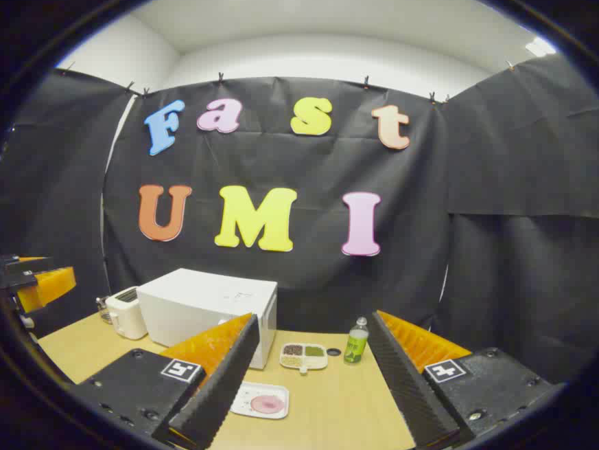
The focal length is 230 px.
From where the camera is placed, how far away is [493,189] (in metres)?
0.62

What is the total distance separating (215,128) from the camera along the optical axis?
3.124ft

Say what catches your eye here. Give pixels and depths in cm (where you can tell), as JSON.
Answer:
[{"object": "worktop", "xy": [334, 411]}, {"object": "bottle", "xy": [355, 341], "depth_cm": 57.2}, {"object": "microwave oven", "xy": [208, 307], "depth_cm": 52.1}, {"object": "toaster", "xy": [125, 312]}, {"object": "divided tray", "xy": [304, 354], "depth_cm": 62.7}]

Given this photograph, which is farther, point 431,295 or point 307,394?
point 431,295

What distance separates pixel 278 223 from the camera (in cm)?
96.4

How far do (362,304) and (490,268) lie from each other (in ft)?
2.03

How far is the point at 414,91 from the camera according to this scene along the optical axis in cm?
91.5

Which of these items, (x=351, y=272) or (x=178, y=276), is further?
(x=351, y=272)

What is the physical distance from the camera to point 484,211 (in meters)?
0.68

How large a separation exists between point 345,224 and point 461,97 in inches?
40.13

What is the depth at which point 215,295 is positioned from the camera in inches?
23.97

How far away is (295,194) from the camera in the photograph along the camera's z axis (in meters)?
0.97

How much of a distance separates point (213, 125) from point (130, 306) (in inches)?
38.56

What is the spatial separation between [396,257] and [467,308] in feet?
1.50

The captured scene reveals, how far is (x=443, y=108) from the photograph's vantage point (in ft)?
2.90

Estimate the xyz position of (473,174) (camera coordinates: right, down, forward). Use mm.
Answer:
(779, -267, 742)

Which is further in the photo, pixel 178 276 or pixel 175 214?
pixel 175 214

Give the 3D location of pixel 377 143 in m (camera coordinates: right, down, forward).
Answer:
(0.364, -0.441, 0.929)
